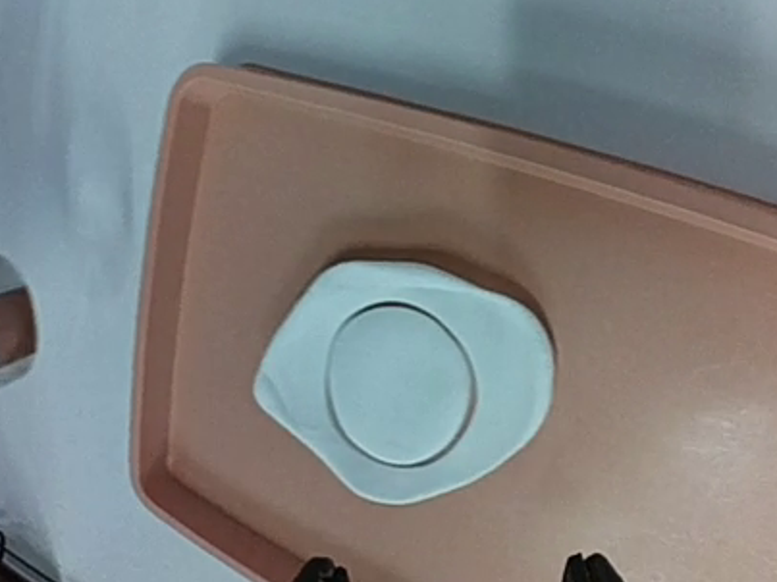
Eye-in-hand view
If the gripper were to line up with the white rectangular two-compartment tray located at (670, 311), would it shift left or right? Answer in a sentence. I don't see any white rectangular two-compartment tray in this image.
